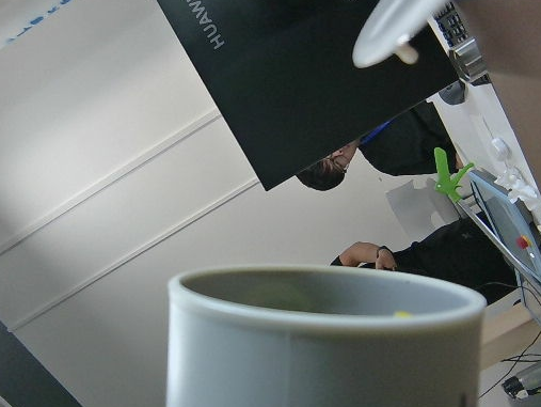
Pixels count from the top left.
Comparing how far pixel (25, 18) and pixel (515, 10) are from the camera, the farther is pixel (25, 18).
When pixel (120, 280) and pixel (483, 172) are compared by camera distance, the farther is pixel (120, 280).
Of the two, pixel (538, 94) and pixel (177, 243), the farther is pixel (177, 243).
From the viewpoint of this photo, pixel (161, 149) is 272 centimetres away.
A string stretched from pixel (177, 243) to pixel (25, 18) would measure 138 centimetres.
